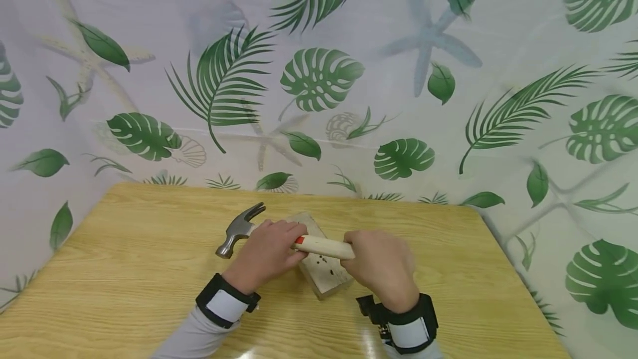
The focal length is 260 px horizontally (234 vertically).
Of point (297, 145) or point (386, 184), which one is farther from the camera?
point (386, 184)

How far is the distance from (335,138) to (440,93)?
224 millimetres

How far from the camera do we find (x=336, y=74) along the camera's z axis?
0.47 metres

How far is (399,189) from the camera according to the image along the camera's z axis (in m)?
0.70

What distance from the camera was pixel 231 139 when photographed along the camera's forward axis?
57.9cm

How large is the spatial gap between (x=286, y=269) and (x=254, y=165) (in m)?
0.32

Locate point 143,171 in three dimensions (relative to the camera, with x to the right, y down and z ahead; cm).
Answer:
(-42.7, -2.2, 66.1)

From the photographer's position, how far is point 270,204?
2.242 feet

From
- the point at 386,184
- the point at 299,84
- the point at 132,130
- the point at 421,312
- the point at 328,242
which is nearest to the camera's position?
the point at 421,312

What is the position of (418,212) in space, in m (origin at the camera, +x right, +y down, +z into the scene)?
(0.294, 0.101, 0.706)

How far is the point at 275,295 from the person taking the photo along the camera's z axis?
19.89 inches

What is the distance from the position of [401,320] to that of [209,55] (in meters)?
0.52

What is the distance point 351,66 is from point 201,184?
497mm

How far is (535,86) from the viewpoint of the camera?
19.20 inches

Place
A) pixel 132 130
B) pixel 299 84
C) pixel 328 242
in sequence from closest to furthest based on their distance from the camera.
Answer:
pixel 328 242, pixel 299 84, pixel 132 130

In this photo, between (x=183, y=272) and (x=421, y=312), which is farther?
(x=183, y=272)

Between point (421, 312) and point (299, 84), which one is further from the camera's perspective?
point (299, 84)

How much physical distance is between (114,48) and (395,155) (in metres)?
0.58

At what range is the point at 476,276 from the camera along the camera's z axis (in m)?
0.57

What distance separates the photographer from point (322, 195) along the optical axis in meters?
0.72

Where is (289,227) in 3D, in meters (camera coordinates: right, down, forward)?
(-0.034, 0.089, 0.430)

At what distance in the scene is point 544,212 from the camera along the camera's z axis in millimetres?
554

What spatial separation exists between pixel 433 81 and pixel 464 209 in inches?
17.73
